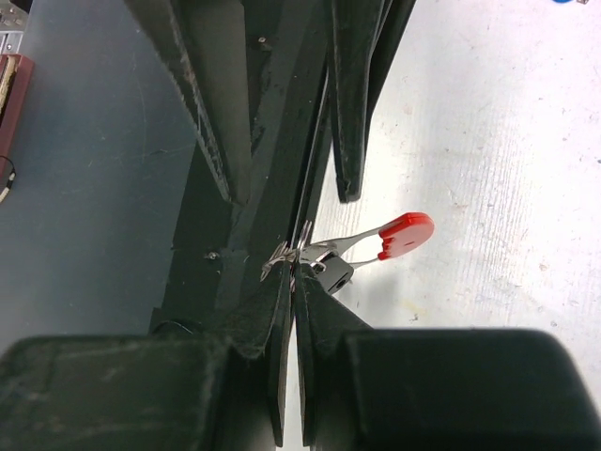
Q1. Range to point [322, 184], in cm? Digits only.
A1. 36.3

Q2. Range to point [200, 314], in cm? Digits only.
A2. 38.4

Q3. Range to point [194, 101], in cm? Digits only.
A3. 9.8

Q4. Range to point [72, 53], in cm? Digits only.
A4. 52.1

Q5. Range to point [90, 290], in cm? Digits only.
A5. 44.2

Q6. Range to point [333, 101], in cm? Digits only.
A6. 9.4

